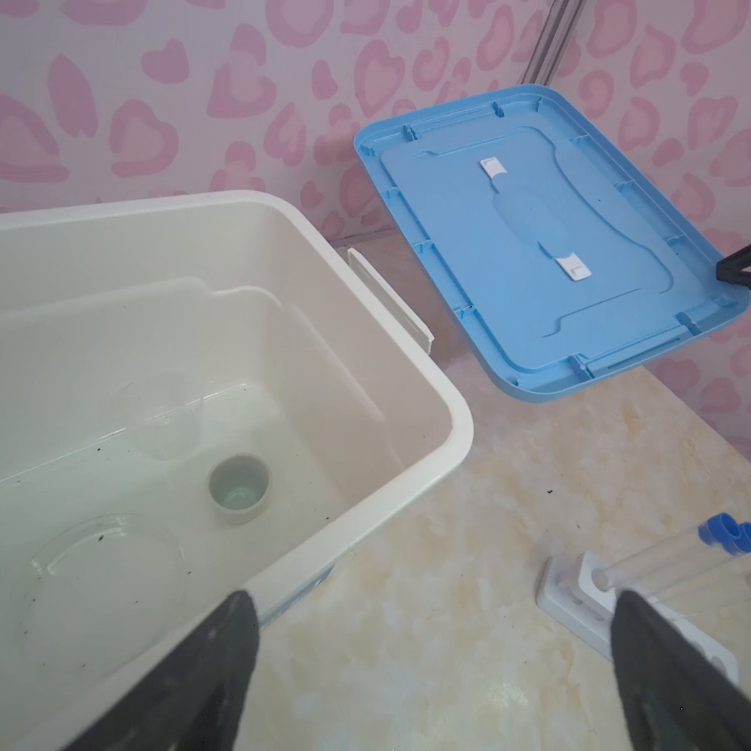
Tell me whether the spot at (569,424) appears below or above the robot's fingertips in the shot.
above

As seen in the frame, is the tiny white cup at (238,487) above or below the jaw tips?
above

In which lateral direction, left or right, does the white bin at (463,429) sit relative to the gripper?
right

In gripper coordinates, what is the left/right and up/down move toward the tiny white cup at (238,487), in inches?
5.8 inches left, 5.3 inches down

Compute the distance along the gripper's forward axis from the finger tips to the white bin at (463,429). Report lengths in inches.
approximately 5.1 inches

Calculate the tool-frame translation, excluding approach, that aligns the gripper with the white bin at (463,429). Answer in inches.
0.8 inches right, 1.5 inches down

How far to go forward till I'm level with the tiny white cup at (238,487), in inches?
approximately 7.9 inches

